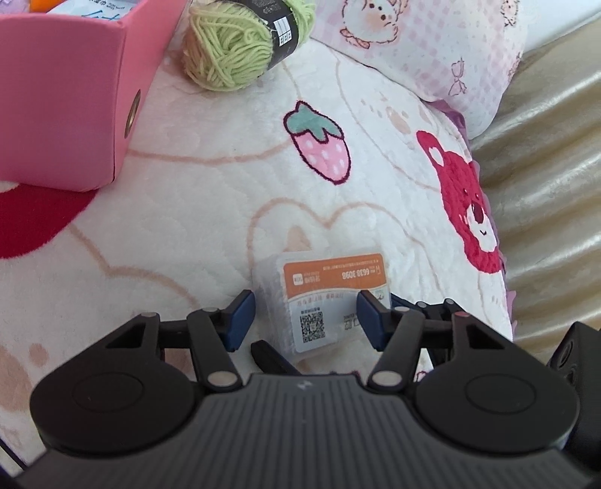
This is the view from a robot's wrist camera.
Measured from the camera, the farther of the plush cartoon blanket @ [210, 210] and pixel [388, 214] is pixel [388, 214].
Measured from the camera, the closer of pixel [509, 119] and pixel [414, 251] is pixel [414, 251].
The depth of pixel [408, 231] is 26 centimeters.
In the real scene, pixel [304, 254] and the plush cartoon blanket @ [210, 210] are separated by 6 centimeters, point to point.
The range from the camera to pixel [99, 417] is 4 centimeters.
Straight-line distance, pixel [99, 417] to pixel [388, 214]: 25 centimeters.
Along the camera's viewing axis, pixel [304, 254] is 14 centimeters out.
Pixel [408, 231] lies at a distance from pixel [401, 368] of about 21 centimeters.
